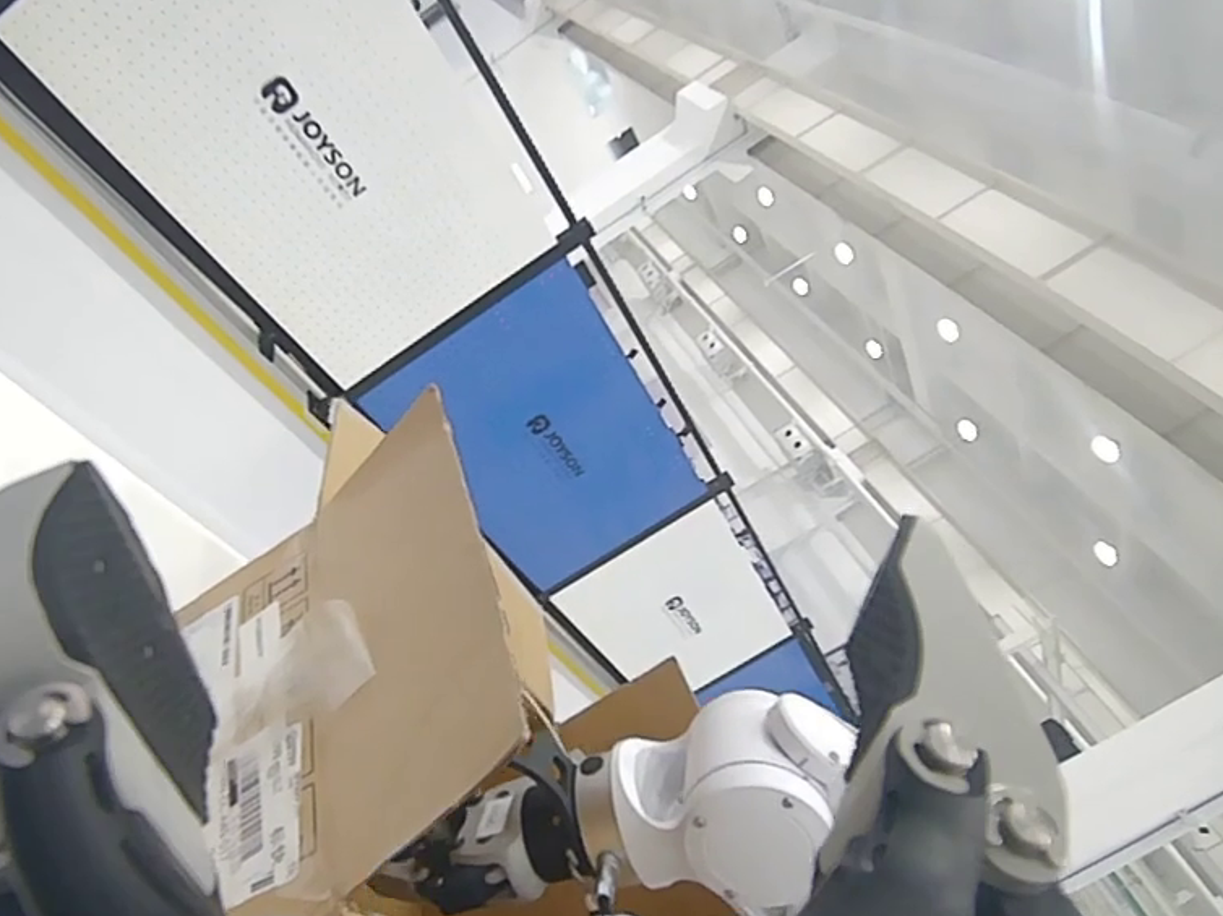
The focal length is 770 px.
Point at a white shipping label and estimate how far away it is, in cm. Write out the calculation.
Pixel: (258, 842)
Edges: (252, 896), (256, 735)
Size in pixels = sqrt((256 - 252)^2 + (896 - 735)^2) = 161 px
Actual size ≈ 7.5 cm
Distance from the camera = focal length * actual size / size in pixels = 770 * 7.5 / 161 = 35.9 cm
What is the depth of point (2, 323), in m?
1.602
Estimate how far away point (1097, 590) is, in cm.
666.9
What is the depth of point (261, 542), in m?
2.058
